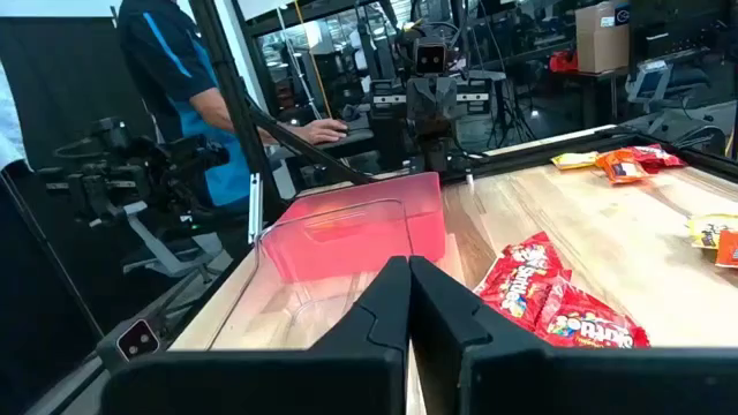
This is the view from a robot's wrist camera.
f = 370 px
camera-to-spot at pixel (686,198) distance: 19 inches
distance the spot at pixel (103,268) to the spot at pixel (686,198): 102 inches
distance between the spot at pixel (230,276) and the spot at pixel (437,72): 18 inches
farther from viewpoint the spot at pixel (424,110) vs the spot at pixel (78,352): the spot at pixel (78,352)
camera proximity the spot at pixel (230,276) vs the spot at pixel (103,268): the spot at pixel (230,276)
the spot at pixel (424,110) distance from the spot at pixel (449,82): 2 inches
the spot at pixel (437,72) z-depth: 22 inches
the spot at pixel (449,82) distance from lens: 21 inches
